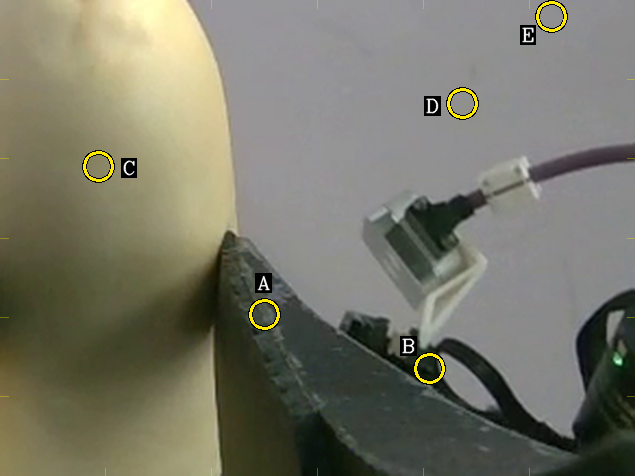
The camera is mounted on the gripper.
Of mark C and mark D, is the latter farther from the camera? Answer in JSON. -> {"result": true}
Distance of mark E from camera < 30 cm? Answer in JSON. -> {"result": false}
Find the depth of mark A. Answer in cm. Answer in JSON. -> {"result_cm": 10.8}
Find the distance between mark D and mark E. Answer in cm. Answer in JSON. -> {"result_cm": 9.7}
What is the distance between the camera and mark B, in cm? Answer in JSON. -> {"result_cm": 37.4}
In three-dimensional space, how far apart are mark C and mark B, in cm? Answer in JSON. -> {"result_cm": 27.4}
